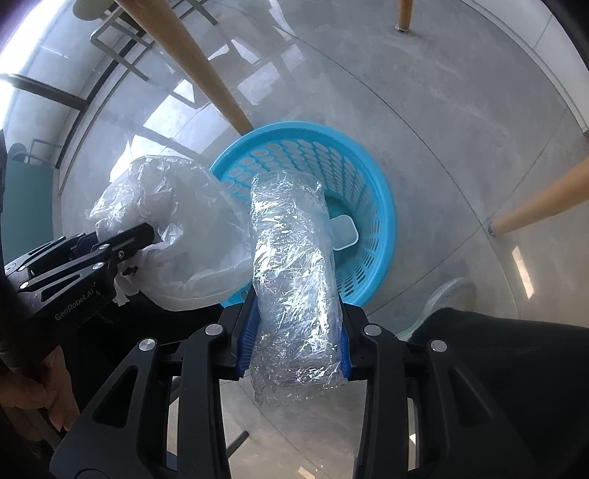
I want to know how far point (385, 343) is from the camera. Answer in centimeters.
6.9 cm

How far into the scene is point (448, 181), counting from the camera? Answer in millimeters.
419 mm

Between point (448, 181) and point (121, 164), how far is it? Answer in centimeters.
119.6 cm

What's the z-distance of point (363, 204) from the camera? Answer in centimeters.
34.1 cm

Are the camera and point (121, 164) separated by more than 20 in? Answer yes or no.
Yes

